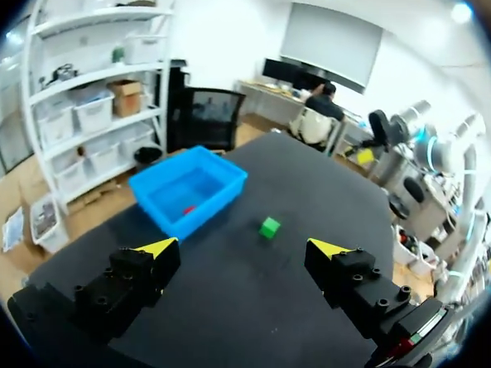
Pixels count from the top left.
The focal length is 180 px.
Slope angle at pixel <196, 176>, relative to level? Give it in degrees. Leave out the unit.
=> 3
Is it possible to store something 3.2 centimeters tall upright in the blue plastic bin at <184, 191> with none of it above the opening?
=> yes
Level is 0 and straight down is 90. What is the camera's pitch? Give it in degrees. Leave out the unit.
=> 39
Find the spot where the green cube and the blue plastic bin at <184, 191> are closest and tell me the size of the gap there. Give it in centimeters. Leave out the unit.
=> 9.0
